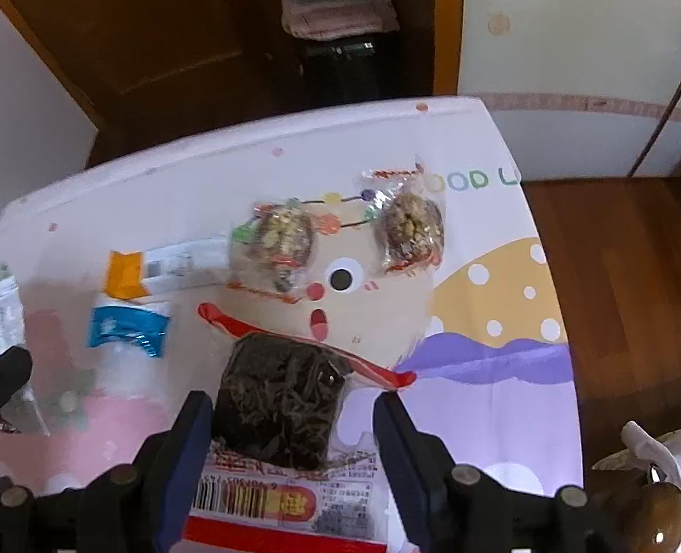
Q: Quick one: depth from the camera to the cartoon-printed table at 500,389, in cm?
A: 25.0 centimeters
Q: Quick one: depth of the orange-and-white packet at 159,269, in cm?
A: 30.0 centimeters
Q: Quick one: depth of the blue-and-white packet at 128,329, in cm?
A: 27.9 centimeters
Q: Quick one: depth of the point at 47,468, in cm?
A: 25.3 centimeters
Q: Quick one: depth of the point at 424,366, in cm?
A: 26.5 centimeters
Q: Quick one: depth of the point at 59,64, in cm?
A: 102.4 centimeters
